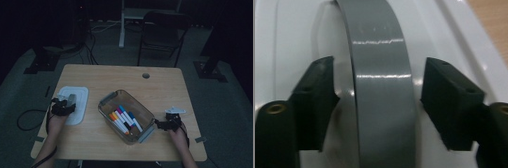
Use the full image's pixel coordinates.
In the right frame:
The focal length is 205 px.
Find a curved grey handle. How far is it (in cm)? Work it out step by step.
Position in the image: (379, 81)
Endpoints: (354, 84), (411, 76)
Size in the image = √((411 − 354)² + (84 − 76)²) = 58 px
Real size ≈ 2.1 cm
Distance = focal length × real size / size in the image = 205 × 2.1 / 58 = 7.4 cm
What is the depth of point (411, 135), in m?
0.074
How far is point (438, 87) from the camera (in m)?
0.085
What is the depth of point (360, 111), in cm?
7.1
